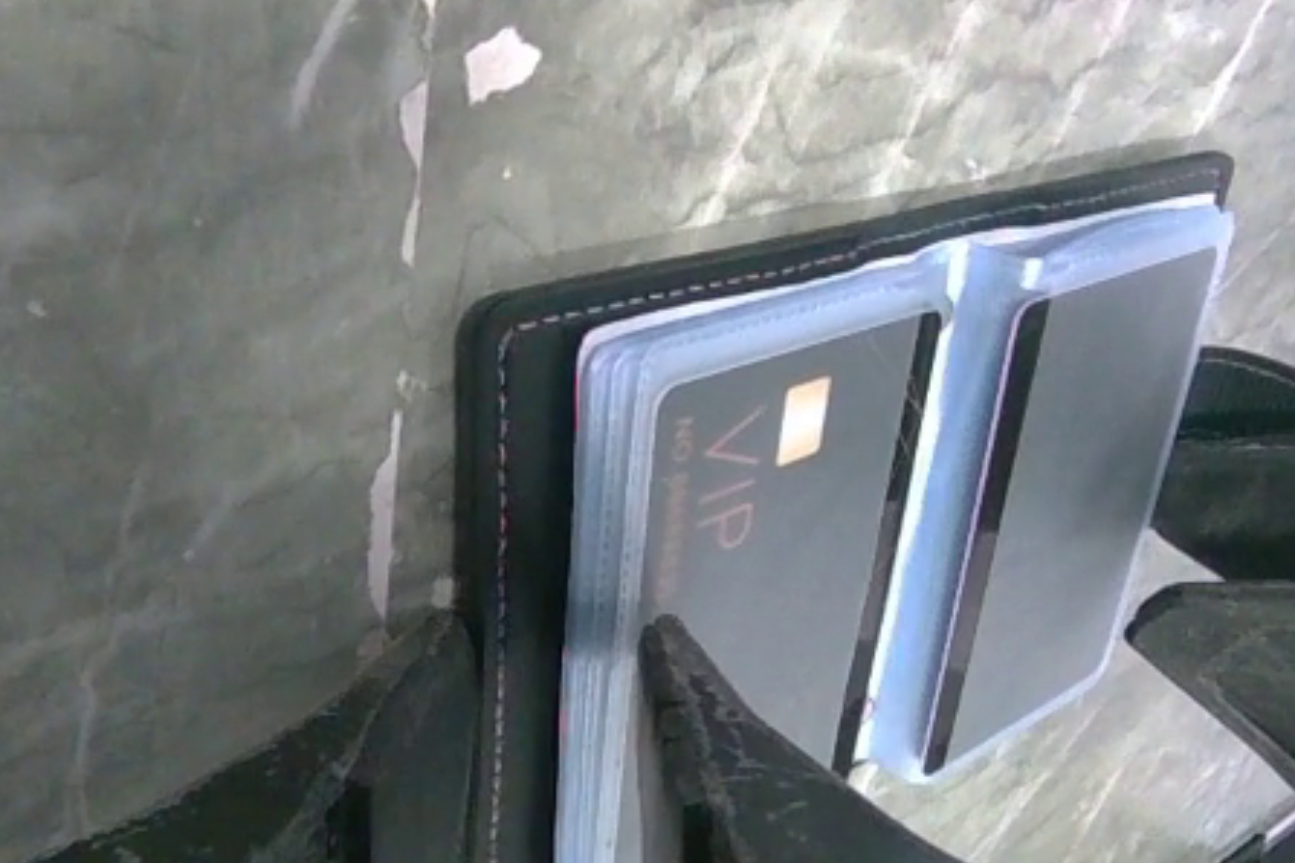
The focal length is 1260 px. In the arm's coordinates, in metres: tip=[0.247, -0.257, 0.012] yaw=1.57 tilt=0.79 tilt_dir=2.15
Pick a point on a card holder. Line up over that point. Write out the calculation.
Card holder: at (522, 334)
Spot straight below the gripper: (539, 625)
Error right in the picture ≈ 0.000 m
Error up in the picture ≈ 0.037 m
Picture right, in the arm's axes = (cos(yaw), sin(yaw)) = (cos(1.57), sin(1.57)) = (0.001, 1.000)
Picture up, in the arm's axes = (-sin(yaw), cos(yaw)) = (-1.000, 0.001)
Move = error right · picture right + error up · picture up = 0.000 · (0.001, 1.000) + 0.037 · (-1.000, 0.001) = (-0.037, 0.000) m
Goal = tip + move = (0.247, -0.257) + (-0.037, 0.000) = (0.210, -0.257) m
Length of the move = √((-0.037)² + 0.000²) = 0.037 m
Lined up to begin with (within 0.02 m)? 0.037 ≥ 0.02, so no
